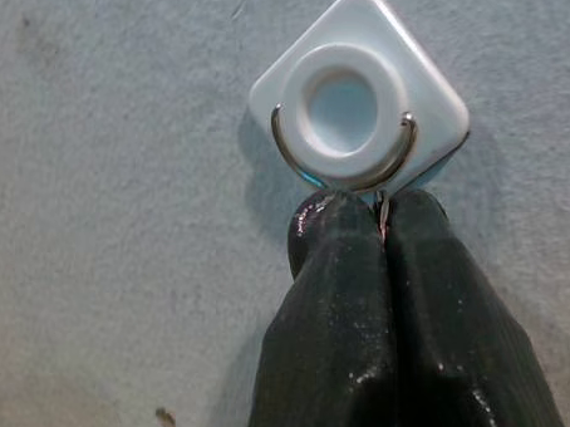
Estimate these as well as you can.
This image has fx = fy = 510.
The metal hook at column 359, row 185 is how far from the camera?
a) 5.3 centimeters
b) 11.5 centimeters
b
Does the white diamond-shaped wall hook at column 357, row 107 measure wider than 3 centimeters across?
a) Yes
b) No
a
